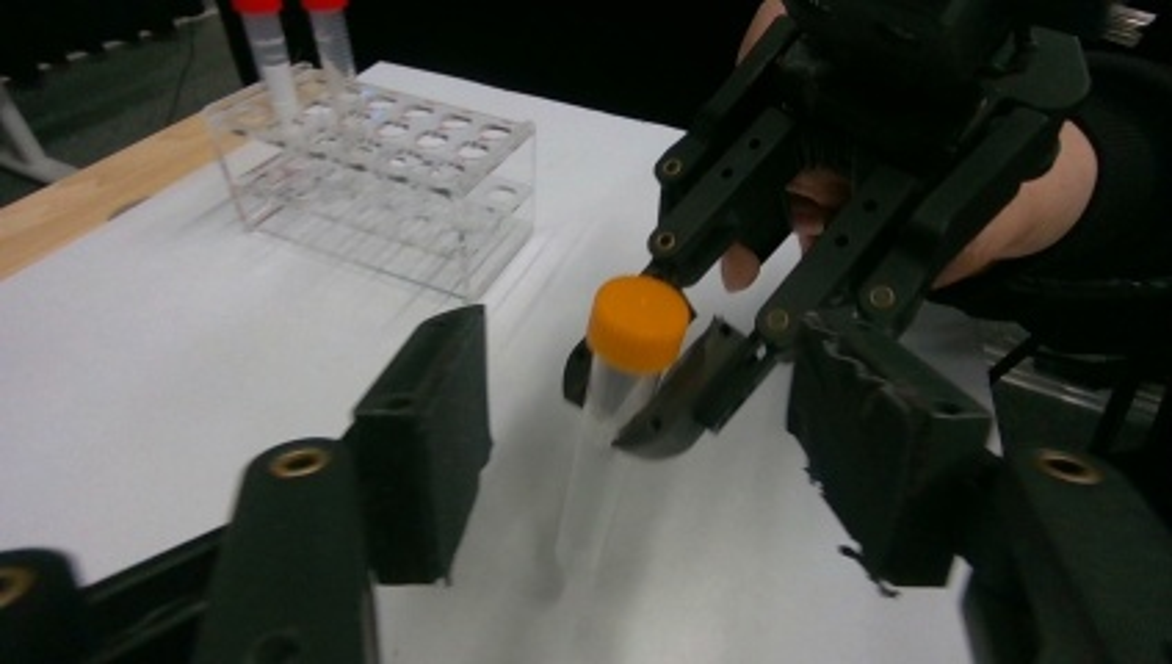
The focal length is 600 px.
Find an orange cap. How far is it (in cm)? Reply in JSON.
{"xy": [639, 314], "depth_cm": 12.7}
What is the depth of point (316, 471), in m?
0.066
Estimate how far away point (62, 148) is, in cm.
151.6
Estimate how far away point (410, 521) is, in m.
0.078
